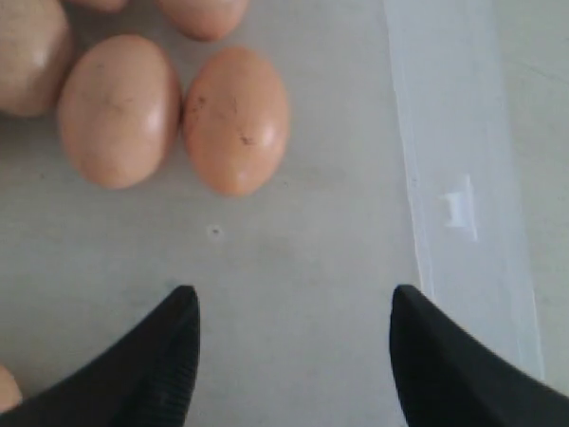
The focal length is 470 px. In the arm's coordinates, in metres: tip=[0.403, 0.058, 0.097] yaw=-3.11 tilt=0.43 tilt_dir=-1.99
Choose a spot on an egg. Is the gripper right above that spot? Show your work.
Egg: at (119, 107)
Spot straight below the gripper: (254, 266)
Offset right in the image ~ -0.055 m
Offset up in the image ~ 0.063 m
Image right, in the arm's axes = (cos(yaw), sin(yaw)) = (cos(-3.11), sin(-3.11)) = (-1.000, -0.032)
Image up, in the arm's axes = (-sin(yaw), cos(yaw)) = (0.032, -1.000)
Move = offset right * image right + offset up * image up = -0.055 * (-1.000, -0.032) + 0.063 * (0.032, -1.000) = (0.057, -0.061) m
New position = tip + move = (0.403, 0.058) + (0.057, -0.061) = (0.460, -0.003) m
Distance to move = sqrt(0.057**2 + (-0.061)**2) = 0.083 m
Lined up (within 0.02 m)? 0.083 >= 0.02, so no
